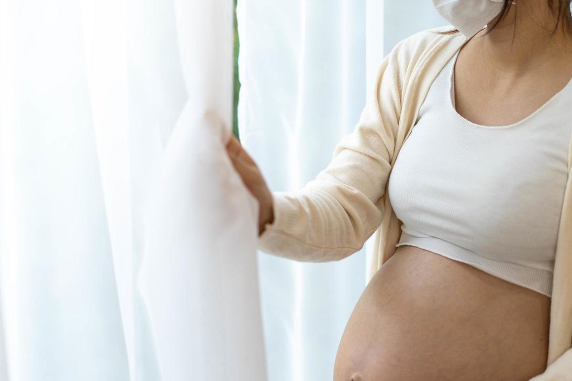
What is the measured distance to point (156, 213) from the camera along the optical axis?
678 millimetres

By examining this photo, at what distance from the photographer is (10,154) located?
922 mm

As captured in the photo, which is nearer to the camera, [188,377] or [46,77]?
[188,377]

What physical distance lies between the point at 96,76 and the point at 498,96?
2.00ft

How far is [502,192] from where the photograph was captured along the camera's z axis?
906mm

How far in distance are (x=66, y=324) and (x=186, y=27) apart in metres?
0.58

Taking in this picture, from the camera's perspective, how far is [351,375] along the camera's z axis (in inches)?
38.7

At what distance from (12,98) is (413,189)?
1.87ft

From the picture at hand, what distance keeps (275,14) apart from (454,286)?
0.95 m

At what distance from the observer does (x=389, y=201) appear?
106 centimetres

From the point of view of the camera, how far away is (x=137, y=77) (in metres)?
1.06

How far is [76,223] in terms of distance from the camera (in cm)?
105

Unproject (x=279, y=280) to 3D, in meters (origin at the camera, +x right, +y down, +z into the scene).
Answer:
(-0.02, 0.23, 1.76)

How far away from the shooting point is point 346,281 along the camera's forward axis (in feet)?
5.61

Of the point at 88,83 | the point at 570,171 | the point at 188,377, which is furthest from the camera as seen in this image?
the point at 88,83

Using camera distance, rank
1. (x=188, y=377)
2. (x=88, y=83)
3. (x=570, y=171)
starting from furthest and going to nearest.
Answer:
(x=88, y=83), (x=570, y=171), (x=188, y=377)

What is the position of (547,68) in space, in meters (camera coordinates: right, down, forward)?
(0.38, -0.18, 0.97)

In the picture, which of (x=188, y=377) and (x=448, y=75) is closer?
(x=188, y=377)

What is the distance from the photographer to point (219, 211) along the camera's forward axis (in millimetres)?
663

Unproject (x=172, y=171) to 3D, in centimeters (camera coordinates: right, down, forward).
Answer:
(-11, -2, 65)

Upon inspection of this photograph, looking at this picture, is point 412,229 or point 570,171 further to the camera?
point 412,229

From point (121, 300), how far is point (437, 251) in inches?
21.1

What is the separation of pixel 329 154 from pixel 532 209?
0.83 meters
